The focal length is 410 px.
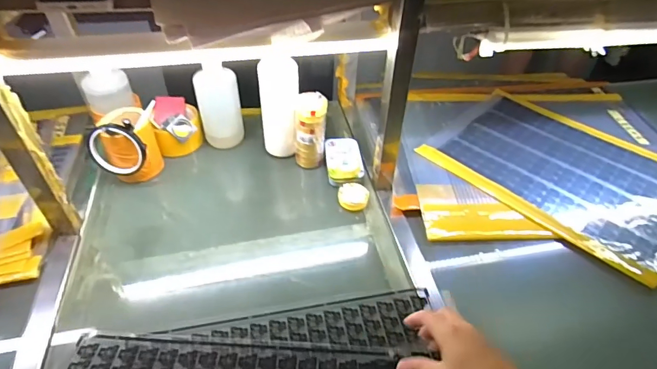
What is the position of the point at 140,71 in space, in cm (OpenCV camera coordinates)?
(-32.6, -19.7, 71.5)

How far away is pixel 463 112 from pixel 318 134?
35.5 cm

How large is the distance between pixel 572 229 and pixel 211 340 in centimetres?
57.0

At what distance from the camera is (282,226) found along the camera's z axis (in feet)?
2.956

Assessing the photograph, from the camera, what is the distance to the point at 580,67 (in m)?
1.688

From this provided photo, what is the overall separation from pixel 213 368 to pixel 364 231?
29.1 cm

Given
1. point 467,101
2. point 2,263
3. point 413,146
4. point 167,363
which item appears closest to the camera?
point 167,363

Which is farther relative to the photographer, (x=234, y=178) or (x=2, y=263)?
(x=234, y=178)

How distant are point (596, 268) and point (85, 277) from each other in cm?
77.7

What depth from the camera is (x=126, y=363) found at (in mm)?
494

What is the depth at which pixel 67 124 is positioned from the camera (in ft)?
2.675

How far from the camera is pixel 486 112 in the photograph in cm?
87.6

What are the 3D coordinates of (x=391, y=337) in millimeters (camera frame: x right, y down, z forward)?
(81, 195, 531)

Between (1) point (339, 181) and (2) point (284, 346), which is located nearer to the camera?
(2) point (284, 346)

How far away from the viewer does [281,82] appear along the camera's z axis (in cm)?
69.1

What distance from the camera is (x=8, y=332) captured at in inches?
20.14

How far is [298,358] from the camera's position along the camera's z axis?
50.7 centimetres

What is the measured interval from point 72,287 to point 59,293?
1.7 centimetres

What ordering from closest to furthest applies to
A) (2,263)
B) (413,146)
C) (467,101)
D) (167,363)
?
1. (167,363)
2. (2,263)
3. (413,146)
4. (467,101)

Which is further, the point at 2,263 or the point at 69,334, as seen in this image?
the point at 2,263

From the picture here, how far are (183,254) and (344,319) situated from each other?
0.261m

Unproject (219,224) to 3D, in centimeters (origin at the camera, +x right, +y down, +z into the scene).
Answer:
(-22.6, 8.2, 86.5)

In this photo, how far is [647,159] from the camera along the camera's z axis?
80.4 cm
